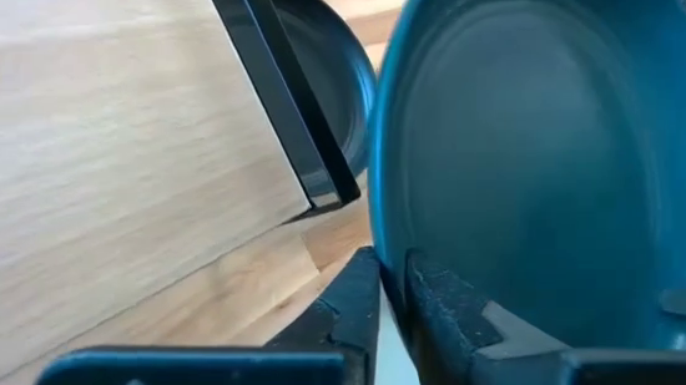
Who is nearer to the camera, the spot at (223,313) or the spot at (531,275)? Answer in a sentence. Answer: Between the spot at (531,275) and the spot at (223,313), the nearer to the camera turns out to be the spot at (531,275).
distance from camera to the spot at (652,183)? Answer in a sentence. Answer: The distance between the lens and the spot at (652,183) is 17.8 centimetres.
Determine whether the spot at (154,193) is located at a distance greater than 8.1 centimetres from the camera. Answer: Yep.
